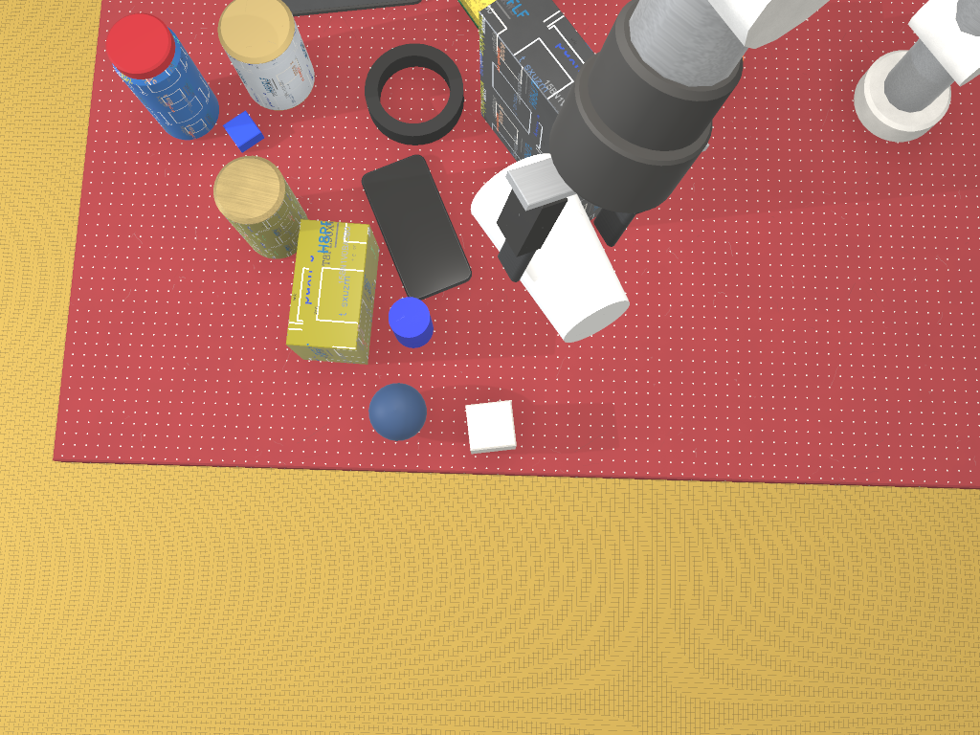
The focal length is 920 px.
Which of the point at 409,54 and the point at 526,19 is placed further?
the point at 409,54

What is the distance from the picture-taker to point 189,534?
1.619 meters

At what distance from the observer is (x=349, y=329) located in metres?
0.860

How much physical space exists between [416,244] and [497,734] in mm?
974

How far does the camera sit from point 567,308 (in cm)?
55.5

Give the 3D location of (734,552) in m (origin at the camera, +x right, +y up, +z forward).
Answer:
(0.429, -0.325, 1.613)

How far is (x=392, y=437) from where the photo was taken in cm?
88.8

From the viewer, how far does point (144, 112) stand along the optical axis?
38.72 inches

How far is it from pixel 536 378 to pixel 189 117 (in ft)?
1.438

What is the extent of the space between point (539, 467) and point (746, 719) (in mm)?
904

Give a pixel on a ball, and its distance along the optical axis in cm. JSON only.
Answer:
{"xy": [397, 412], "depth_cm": 87.4}

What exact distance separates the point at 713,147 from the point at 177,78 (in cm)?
54.4

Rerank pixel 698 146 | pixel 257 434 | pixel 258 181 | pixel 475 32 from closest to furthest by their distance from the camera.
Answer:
pixel 698 146 < pixel 258 181 < pixel 257 434 < pixel 475 32

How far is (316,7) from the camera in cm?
99.4

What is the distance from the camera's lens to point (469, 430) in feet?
2.898

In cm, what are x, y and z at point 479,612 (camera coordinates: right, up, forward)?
(-1.7, -42.6, 159.7)

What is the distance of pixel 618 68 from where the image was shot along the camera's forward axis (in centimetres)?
41.6
